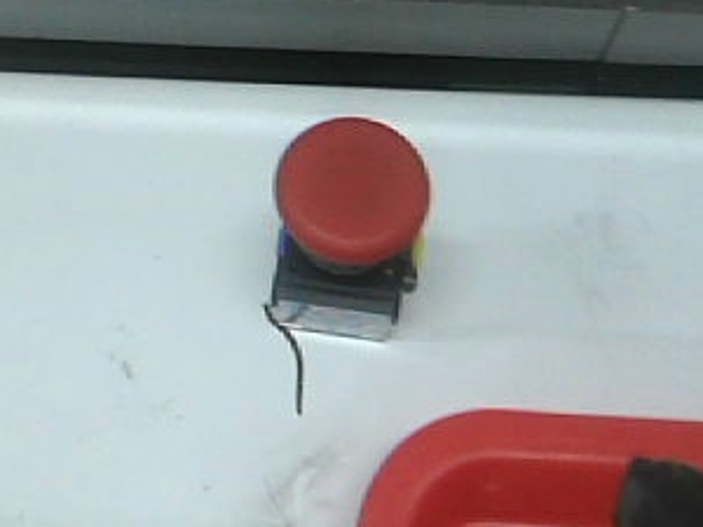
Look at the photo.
* **the point at (448, 17) depth estimate:** 33.8 cm
* **the point at (209, 432) distance from viewpoint:** 32.6 cm
* **the point at (301, 50) distance from viewpoint:** 37.2 cm
* **Distance (the point at (268, 523), the point at (448, 17)):** 15.4 cm
* **the point at (598, 420) depth:** 29.9 cm
* **the point at (268, 523) depth value:** 31.7 cm
